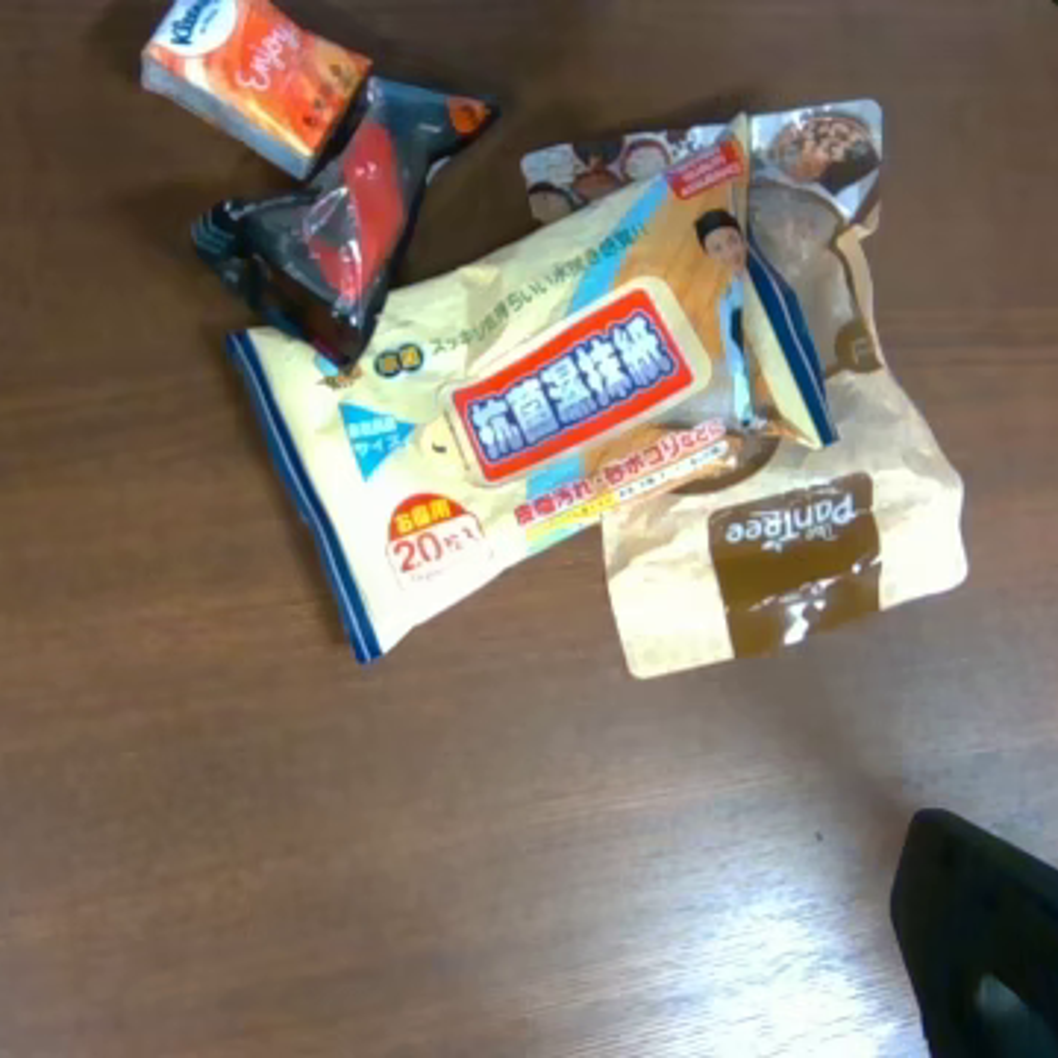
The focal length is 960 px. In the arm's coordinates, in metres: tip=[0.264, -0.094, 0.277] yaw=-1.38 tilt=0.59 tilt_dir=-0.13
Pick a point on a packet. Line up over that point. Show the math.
Packet: at (265, 77)
Spot straight below the gripper: (281, 686)
Offset right in the picture ≈ -0.013 m
Offset up in the picture ≈ 0.230 m
Picture right, in the arm's axes = (cos(yaw), sin(yaw)) = (cos(-1.38), sin(-1.38)) = (0.190, -0.982)
Picture up, in the arm's axes = (-sin(yaw), cos(yaw)) = (0.982, 0.190)
Move = offset right · picture right + offset up · picture up = -0.013 · (0.190, -0.982) + 0.230 · (0.982, 0.190) = (0.223, 0.056) m
Goal = tip + move = (0.264, -0.094) + (0.223, 0.056) = (0.487, -0.038) m
Length of the move = √(0.223² + 0.056²) = 0.230 m
Lined up already (within 0.02 m)? 0.230 ≥ 0.02, so no
